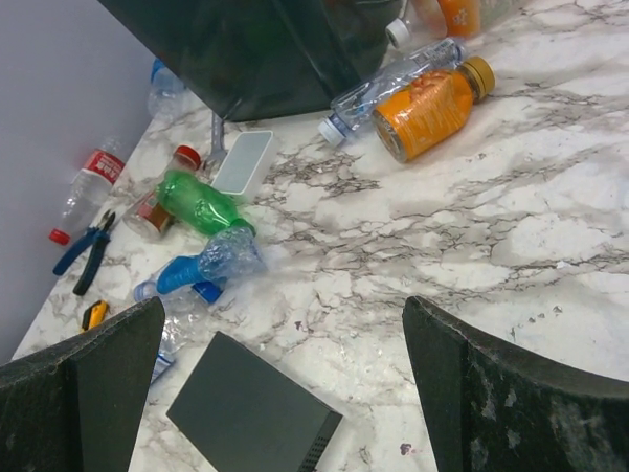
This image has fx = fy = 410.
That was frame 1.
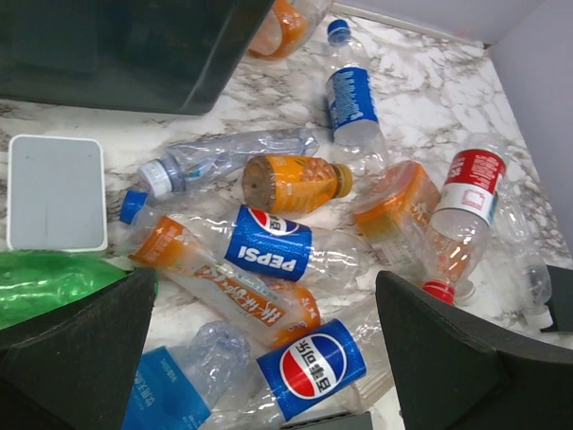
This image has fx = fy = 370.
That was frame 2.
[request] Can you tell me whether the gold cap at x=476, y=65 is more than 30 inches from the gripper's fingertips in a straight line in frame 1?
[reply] no
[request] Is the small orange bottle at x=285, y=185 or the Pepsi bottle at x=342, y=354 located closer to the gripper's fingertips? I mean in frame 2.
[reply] the Pepsi bottle
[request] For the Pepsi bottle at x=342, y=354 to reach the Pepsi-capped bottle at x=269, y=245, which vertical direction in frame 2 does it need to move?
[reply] up
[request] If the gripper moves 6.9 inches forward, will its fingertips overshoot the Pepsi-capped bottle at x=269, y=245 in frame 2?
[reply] yes
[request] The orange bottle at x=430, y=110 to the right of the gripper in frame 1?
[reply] yes
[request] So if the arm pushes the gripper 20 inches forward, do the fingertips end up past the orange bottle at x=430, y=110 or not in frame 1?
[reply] yes
